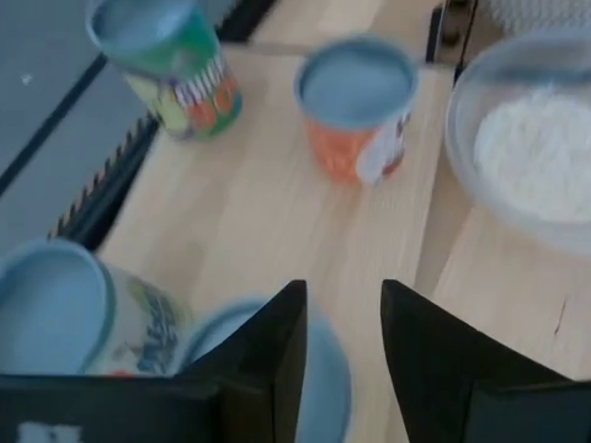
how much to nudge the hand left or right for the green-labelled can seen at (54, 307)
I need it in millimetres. Left 114 mm
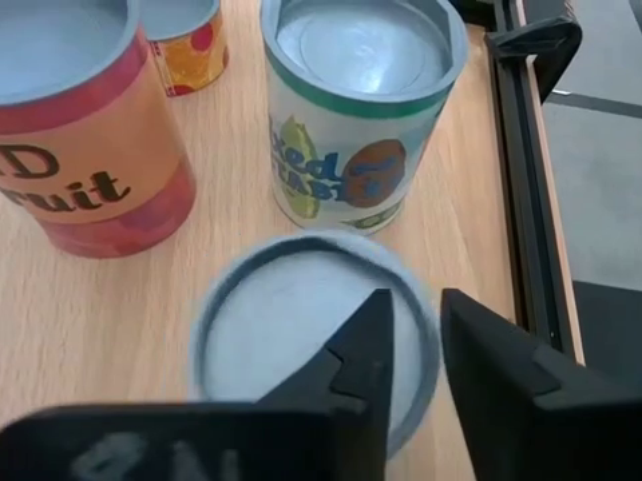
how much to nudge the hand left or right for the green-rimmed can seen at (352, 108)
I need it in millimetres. Left 18 mm
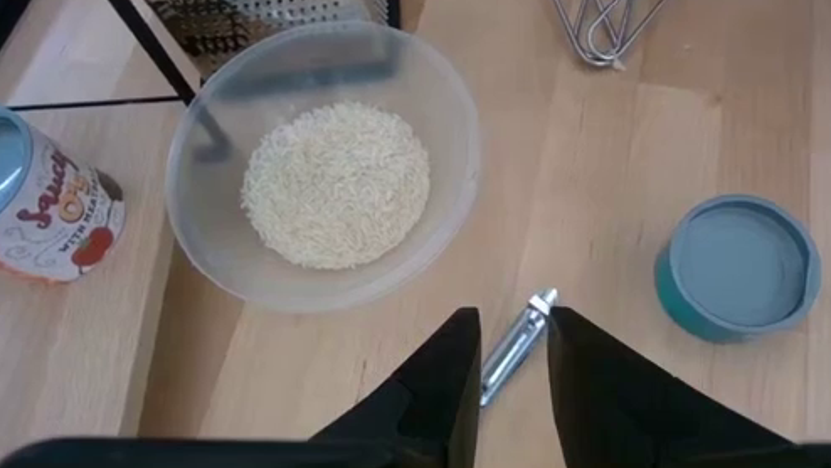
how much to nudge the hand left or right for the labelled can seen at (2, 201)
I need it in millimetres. Left 190 mm
